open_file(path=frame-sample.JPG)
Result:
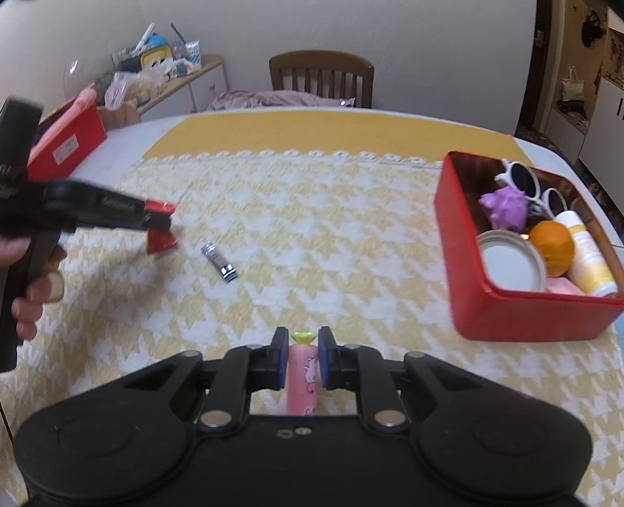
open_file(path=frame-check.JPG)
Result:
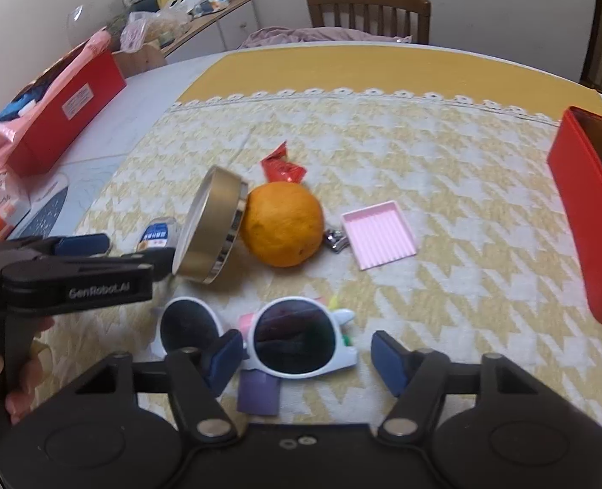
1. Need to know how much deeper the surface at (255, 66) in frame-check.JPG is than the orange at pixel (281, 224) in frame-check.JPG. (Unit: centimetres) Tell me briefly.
The surface at (255, 66) in frame-check.JPG is farther by 25.6 cm.
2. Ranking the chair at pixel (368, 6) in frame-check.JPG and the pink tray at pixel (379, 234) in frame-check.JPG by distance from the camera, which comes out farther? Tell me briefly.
The chair lies farther out.
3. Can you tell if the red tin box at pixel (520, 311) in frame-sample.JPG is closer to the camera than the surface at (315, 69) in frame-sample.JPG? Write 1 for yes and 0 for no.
1
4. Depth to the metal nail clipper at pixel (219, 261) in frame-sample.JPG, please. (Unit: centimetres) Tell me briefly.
The camera is 26.5 cm from the metal nail clipper at pixel (219, 261) in frame-sample.JPG.
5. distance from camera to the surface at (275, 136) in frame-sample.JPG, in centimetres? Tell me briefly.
That's 44.5 cm.
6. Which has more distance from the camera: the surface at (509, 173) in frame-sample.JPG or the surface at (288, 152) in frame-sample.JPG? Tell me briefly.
The surface at (288, 152) in frame-sample.JPG is the more distant one.
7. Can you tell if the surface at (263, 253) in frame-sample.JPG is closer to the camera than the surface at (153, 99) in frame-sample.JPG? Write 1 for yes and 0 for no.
1
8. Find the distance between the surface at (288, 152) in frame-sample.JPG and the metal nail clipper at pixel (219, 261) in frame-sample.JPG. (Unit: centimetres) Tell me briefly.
roughly 21.5 cm
